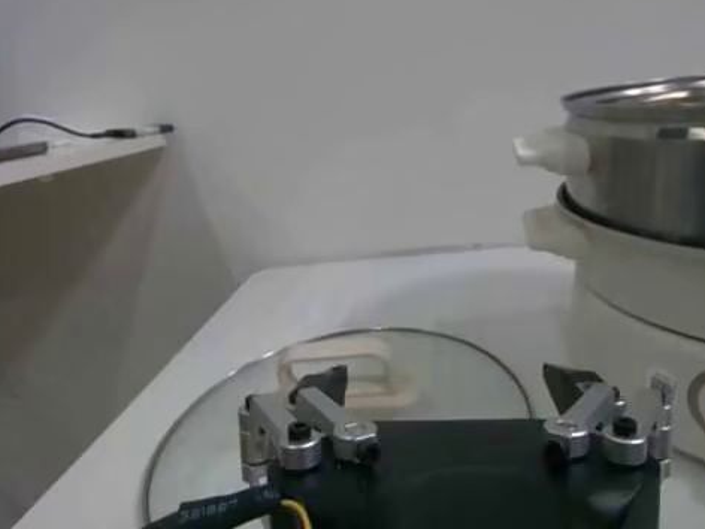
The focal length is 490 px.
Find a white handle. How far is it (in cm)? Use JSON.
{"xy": [554, 150], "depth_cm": 32.2}
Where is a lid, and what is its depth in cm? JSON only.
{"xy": [438, 389], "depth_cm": 41.4}
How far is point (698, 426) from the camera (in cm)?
29.3
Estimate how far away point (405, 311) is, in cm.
55.6
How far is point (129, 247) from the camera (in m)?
0.76
